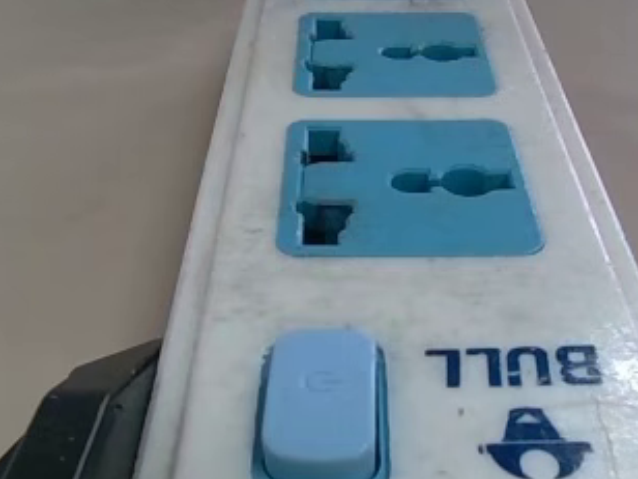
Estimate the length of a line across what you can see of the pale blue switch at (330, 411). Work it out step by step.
Actual size ≈ 1.1 cm
Opposite edges: (262, 411), (382, 411)
Size in the image = 382 − 262 = 120 px
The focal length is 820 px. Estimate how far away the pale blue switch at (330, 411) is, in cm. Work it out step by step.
Distance from the camera = focal length × actual size / size in the image = 820 × 1.1 / 120 = 7.5 cm
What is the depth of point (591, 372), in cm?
8.4
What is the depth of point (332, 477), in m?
0.074
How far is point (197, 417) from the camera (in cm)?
8.0
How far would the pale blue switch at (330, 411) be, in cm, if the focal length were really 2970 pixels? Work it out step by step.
Distance from the camera = focal length × actual size / size in the image = 2970 × 1.1 / 120 = 27.2 cm
